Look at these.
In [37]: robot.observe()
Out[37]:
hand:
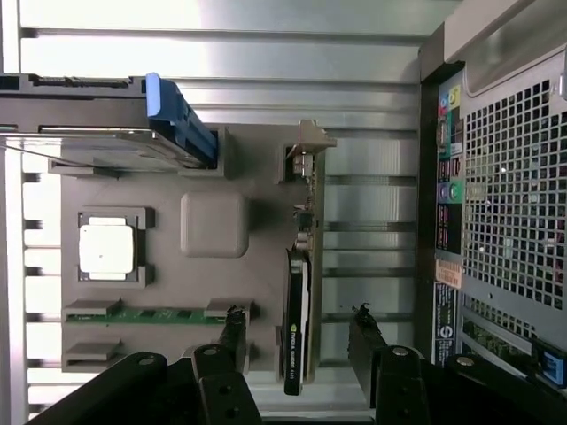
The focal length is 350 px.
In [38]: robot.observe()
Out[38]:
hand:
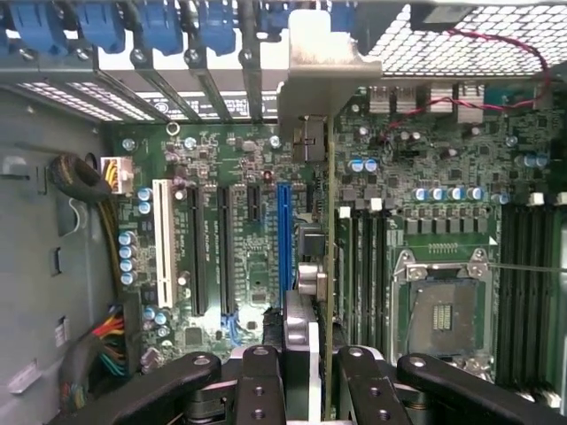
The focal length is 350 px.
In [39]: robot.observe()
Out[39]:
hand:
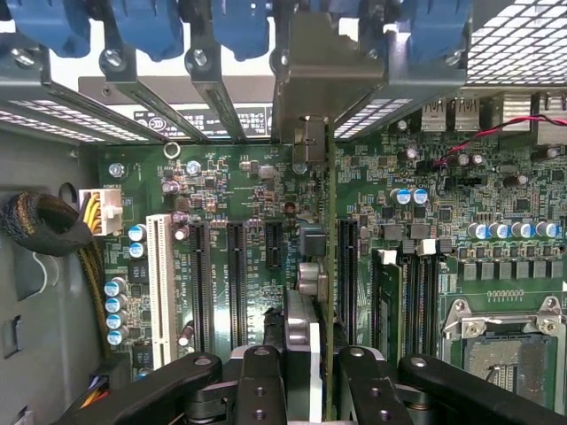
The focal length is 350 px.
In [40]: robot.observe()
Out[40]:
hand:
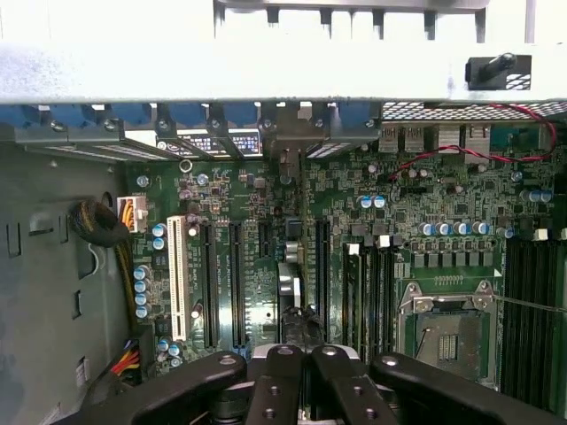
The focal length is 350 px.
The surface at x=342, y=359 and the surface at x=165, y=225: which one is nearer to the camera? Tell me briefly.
The surface at x=342, y=359, I think.
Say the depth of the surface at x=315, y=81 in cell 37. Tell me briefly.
Roughly 11.6 in from the viewpoint.
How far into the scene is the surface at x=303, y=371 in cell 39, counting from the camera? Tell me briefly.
Depth: 4.5 in.
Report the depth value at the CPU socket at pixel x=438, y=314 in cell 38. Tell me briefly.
Depth: 10.1 in.
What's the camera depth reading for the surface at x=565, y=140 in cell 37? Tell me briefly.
It's roughly 6.3 in from the lens.
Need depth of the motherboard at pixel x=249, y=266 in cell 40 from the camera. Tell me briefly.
Depth: 9.9 in.
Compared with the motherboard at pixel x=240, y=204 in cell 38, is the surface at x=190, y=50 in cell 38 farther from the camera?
No.
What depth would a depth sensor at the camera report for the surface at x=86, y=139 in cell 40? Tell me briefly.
The depth is 5.4 in.
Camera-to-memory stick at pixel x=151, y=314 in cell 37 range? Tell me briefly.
It's about 10.9 in away.
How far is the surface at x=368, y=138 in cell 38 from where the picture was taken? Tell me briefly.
Estimated at 9.6 in.
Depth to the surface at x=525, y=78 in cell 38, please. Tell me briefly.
It's 8.3 in away.
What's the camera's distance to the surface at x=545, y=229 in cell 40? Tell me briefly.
About 9.6 in from the camera.
